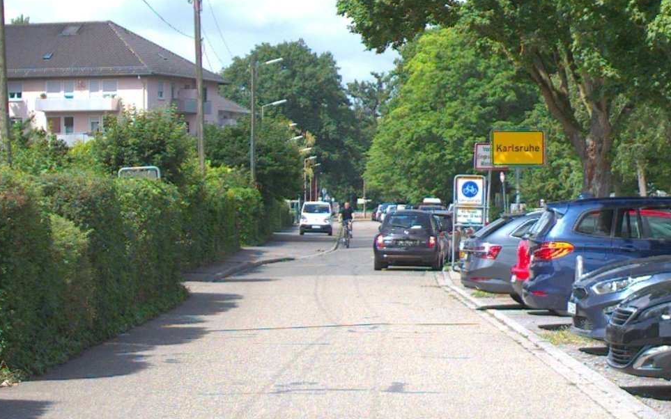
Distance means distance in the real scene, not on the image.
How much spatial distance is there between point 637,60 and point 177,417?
1115 centimetres

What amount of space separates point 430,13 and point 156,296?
10724mm

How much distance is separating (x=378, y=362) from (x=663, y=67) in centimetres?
559

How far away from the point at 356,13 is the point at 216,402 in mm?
24083

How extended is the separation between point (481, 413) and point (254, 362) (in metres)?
5.70

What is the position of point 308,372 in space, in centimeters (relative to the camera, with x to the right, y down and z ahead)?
(-24, 146, 2138)

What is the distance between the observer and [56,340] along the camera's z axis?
21.4 metres

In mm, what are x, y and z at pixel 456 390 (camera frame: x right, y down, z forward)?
(985, 1460, 19373)

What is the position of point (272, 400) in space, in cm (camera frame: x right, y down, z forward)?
(-48, 146, 1832)

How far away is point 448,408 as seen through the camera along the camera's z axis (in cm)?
1760

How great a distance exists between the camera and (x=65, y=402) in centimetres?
1786

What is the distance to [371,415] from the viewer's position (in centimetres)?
1701

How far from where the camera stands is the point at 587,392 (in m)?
19.1

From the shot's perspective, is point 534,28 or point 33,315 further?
point 534,28

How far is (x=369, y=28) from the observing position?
136 ft

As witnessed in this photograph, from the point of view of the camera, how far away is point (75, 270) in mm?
22472

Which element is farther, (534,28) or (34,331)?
(534,28)

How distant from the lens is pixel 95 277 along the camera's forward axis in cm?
2376

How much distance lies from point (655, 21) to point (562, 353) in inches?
147

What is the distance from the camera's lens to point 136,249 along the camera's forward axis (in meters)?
27.1
